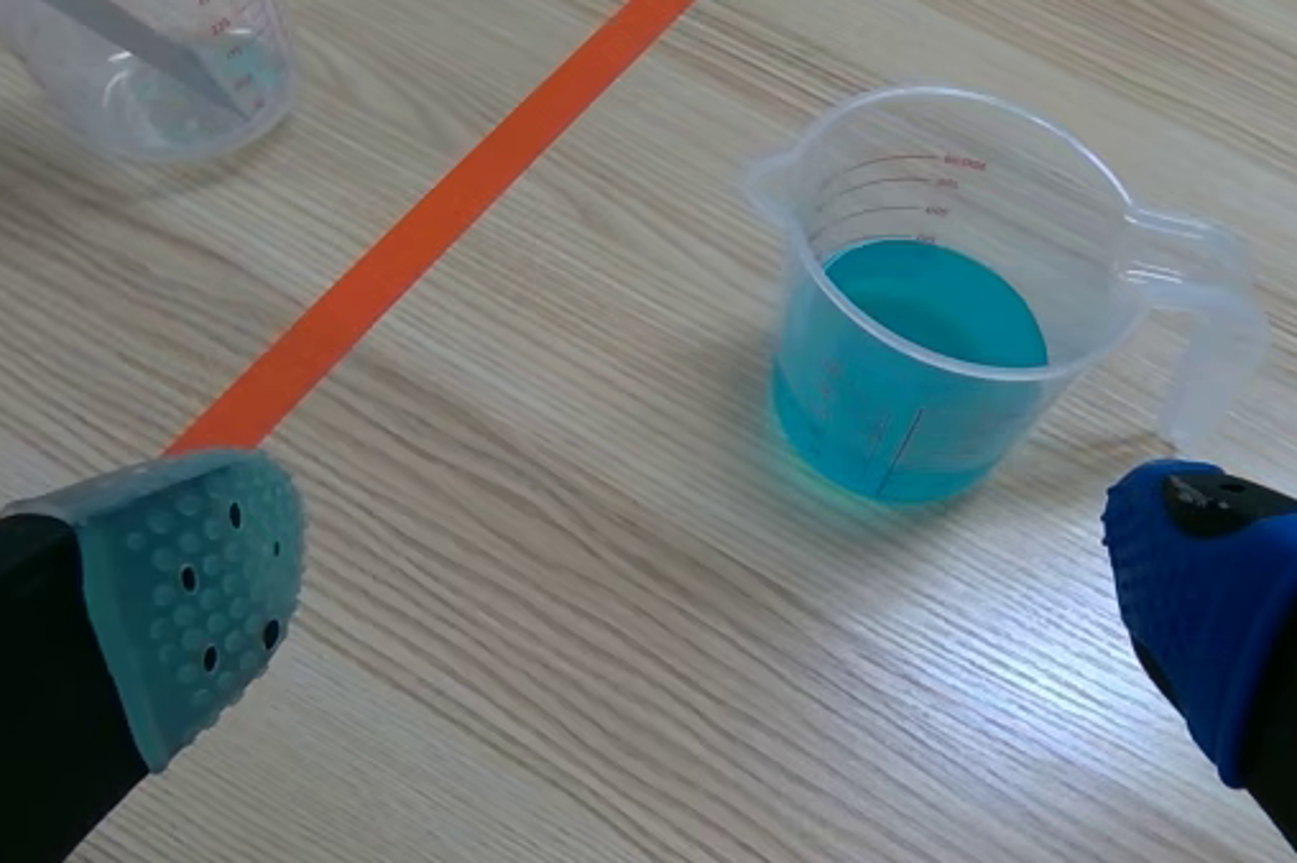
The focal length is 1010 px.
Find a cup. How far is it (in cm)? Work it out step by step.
Location: (945, 300)
Edge pixels: (965, 92), (1033, 424)
Apparent size = √((1033 − 965)² + (424 − 92)²) = 339 px
Actual size ≈ 9.0 cm
Depth = focal length × actual size ÷ apparent size = 1010 × 9.0 ÷ 339 = 26.8 cm
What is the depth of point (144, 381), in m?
0.294
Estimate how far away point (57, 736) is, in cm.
8.1
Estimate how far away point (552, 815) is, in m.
0.256
